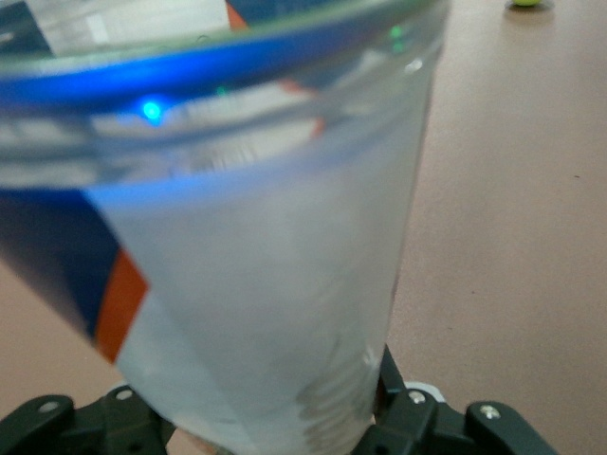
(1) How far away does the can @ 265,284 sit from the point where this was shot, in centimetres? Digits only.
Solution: 7.5
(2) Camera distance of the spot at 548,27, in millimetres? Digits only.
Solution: 518
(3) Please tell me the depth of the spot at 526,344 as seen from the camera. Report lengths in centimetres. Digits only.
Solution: 21.7
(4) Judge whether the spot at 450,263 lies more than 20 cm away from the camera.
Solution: Yes
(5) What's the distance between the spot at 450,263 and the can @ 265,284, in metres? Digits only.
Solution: 0.218
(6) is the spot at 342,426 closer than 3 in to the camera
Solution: No
